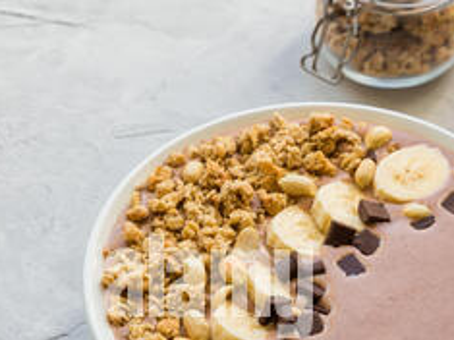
Along its longest axis, the banana slice at (412,174) measures 2.9 cm.
